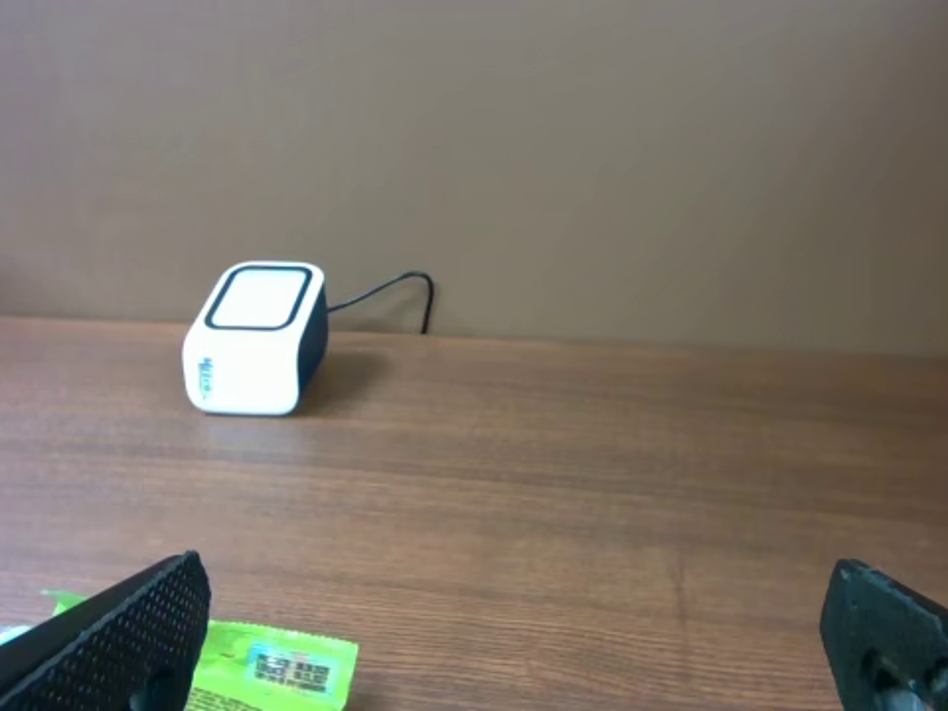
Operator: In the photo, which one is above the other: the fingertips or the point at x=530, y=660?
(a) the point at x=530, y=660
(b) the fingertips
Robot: b
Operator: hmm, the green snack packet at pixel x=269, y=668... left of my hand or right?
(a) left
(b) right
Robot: a
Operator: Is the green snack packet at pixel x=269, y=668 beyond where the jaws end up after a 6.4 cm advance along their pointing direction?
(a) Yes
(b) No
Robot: a
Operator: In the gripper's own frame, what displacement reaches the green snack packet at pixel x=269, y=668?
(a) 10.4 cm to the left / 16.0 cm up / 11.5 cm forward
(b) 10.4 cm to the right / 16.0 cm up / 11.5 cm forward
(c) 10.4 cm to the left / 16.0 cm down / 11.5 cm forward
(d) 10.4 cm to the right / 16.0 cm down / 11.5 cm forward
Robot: c
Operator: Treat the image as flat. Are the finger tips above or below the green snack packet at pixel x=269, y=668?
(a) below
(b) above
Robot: b
